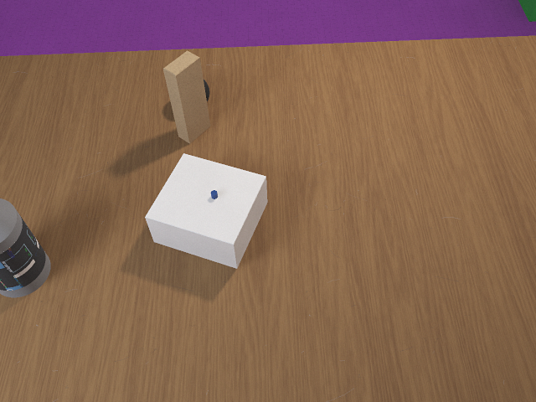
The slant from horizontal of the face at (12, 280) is 90°.
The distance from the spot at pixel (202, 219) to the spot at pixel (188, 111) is 146 millimeters.
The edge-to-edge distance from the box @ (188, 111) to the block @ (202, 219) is 54 millimeters.
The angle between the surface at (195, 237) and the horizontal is 89°.
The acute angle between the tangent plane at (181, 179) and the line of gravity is 90°.
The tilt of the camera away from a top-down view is 36°.
